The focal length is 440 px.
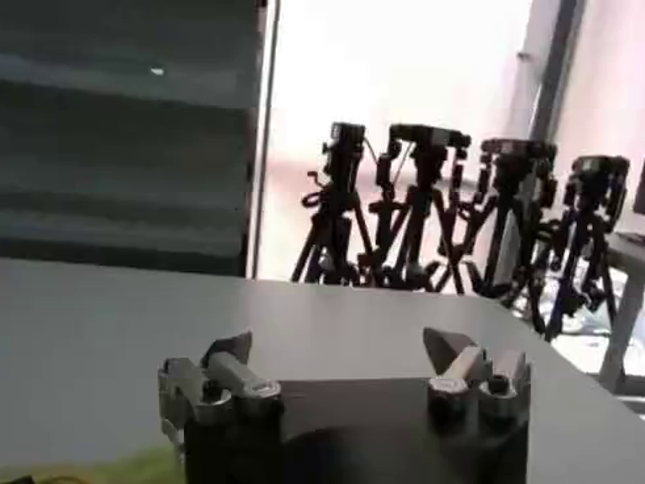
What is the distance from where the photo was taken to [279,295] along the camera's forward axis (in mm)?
635

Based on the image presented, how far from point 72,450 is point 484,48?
5.831ft

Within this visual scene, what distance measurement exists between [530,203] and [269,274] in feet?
3.005

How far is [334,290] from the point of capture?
68.6 cm

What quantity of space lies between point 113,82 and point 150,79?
83 millimetres

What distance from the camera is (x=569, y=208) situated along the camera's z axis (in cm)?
147.2

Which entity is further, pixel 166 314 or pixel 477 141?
pixel 477 141

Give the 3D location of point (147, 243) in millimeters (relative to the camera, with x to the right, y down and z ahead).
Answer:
(-439, 5, 1101)

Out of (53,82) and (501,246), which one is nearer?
(53,82)

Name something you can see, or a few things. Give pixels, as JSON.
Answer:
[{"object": "shirt", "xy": [63, 471]}]

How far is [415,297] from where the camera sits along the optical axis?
696 mm

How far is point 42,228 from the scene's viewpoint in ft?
3.548

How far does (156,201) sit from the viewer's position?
4.693 feet

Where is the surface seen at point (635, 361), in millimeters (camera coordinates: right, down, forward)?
(1576, 598, 2129)

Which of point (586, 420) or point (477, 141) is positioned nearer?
point (586, 420)

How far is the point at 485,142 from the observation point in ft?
4.697

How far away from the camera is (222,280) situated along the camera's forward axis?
0.667 meters

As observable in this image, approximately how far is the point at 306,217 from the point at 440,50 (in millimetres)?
794
